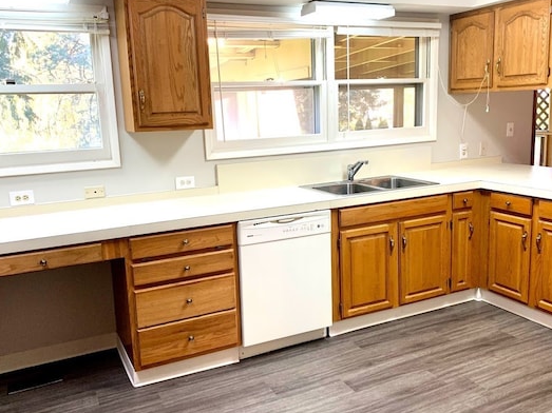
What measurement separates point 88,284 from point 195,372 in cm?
88

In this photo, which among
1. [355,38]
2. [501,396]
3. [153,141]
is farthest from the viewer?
[355,38]

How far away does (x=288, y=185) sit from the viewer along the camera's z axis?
3638 millimetres

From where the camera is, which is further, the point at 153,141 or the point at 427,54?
the point at 427,54

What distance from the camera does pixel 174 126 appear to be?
9.73 ft

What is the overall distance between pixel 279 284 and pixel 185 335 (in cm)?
62

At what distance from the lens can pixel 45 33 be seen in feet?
9.65

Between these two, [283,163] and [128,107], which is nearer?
[128,107]

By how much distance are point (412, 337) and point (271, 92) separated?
1.93 m

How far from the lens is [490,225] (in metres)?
3.67

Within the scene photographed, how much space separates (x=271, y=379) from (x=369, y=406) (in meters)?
0.58

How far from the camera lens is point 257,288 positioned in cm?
297

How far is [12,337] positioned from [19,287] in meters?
0.31

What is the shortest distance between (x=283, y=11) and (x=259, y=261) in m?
1.74

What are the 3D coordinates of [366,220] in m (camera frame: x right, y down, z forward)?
(0.59, 0.09, 3.26)

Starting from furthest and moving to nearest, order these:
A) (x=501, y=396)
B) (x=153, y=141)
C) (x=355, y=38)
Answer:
1. (x=355, y=38)
2. (x=153, y=141)
3. (x=501, y=396)

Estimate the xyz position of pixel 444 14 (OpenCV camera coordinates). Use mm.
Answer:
(1358, -1548, 4056)

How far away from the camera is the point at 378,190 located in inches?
141

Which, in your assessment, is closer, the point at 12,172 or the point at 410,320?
the point at 12,172

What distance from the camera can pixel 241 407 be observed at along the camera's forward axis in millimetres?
2599

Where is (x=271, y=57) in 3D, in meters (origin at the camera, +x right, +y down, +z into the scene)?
(-0.03, -1.06, 3.58)

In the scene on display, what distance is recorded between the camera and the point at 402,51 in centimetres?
407

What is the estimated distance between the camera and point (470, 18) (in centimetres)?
393
